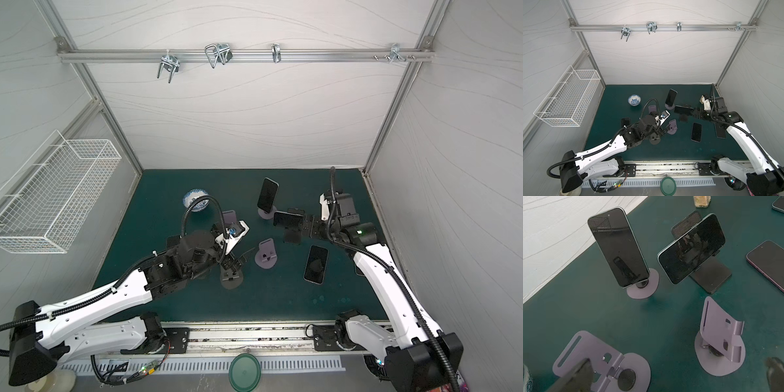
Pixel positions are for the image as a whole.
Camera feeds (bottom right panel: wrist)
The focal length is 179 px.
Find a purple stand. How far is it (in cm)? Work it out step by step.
Position in the image: (644, 289)
Edge pixels: (631, 297), (658, 275)
Apparent size = sqrt((658 - 631)^2 + (297 - 275)^2) = 35 px
Actual size ≈ 8.2 cm
Distance = focal length * actual size / apparent size = 179 * 8.2 / 35 = 41.9 cm
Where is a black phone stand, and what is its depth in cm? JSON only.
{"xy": [713, 275], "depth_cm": 39.3}
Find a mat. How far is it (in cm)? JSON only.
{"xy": [778, 227], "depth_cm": 43.1}
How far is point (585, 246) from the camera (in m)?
0.596
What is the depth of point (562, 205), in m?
0.503
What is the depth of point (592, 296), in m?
0.461
